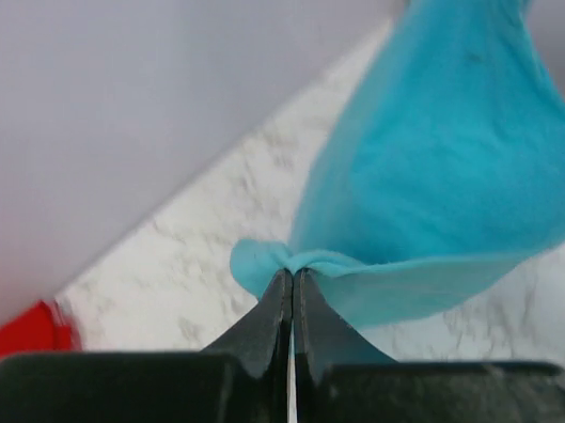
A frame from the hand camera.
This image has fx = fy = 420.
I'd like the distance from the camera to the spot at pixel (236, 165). 790 millimeters
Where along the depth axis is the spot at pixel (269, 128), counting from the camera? 809 millimeters
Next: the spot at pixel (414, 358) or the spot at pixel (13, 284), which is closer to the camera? The spot at pixel (414, 358)
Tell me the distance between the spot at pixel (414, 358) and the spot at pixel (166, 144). 518 millimeters
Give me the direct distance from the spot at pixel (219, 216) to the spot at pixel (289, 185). 136 millimeters
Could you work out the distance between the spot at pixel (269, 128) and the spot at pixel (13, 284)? 522 millimeters
